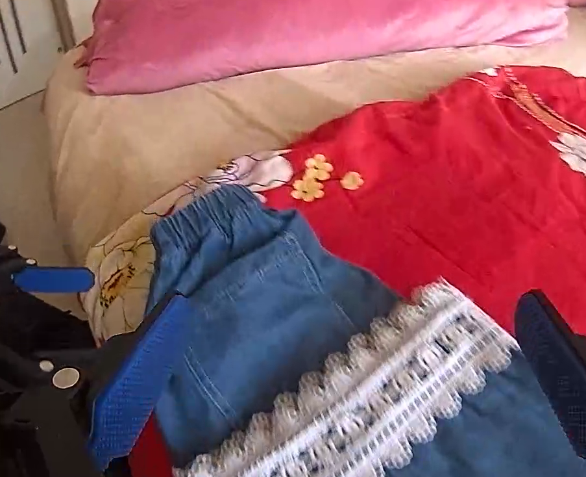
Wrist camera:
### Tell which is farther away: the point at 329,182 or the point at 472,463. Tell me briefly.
The point at 329,182 is farther.

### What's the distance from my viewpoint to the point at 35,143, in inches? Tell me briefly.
I'd say 66.5 inches.

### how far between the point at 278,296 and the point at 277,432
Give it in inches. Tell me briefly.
Approximately 3.4 inches.

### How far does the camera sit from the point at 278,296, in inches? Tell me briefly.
Approximately 9.9 inches.

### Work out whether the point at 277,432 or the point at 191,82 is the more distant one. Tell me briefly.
the point at 191,82

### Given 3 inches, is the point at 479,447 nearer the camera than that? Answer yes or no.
no

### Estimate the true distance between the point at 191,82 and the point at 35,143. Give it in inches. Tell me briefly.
Roughly 62.8 inches.

